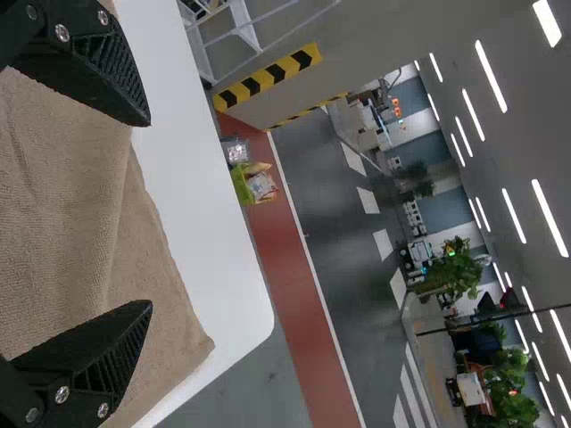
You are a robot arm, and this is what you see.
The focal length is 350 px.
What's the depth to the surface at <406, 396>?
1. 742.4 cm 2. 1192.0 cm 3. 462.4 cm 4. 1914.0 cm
3.
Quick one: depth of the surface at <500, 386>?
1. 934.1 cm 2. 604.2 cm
1.
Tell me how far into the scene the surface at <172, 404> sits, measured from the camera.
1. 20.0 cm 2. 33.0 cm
2.
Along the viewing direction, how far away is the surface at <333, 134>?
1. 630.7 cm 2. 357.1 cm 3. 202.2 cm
1.
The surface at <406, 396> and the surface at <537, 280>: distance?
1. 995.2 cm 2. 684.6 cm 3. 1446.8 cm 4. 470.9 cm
4.
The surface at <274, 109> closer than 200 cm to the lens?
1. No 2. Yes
1.
